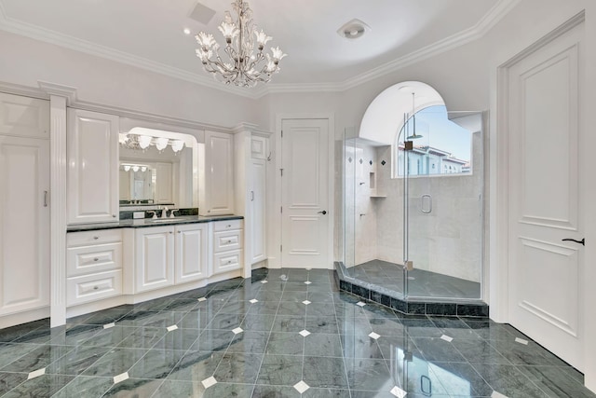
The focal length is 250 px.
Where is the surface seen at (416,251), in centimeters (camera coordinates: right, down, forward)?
(153, 67, 328)

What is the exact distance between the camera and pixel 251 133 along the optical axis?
385 centimetres

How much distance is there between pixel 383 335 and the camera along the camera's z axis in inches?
85.8

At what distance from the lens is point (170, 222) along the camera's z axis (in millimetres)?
3055

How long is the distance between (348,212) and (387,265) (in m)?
1.05

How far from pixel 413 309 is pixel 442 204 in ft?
5.04

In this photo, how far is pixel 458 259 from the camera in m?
3.25

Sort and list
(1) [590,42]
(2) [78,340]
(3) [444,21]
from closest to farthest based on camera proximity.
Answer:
(1) [590,42] → (2) [78,340] → (3) [444,21]

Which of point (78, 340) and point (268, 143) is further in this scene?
point (268, 143)

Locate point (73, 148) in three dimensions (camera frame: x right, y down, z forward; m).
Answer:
(-2.33, -0.52, 2.63)

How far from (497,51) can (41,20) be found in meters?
4.39

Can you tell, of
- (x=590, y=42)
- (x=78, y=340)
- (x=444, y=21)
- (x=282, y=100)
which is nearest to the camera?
(x=590, y=42)

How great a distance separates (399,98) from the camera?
373 centimetres

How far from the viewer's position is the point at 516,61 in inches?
89.1

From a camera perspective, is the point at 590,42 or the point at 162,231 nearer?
the point at 590,42

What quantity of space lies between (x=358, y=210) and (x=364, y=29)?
2.41 m

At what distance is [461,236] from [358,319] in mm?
1793

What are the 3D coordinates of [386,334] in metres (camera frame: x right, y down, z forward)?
(0.76, 1.17, 2.20)

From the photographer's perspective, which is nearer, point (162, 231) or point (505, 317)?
point (505, 317)

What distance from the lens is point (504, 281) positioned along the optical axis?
2363mm

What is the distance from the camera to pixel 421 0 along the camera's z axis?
2279mm

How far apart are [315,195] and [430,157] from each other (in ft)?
5.57

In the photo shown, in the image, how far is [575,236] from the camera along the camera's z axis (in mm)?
1802
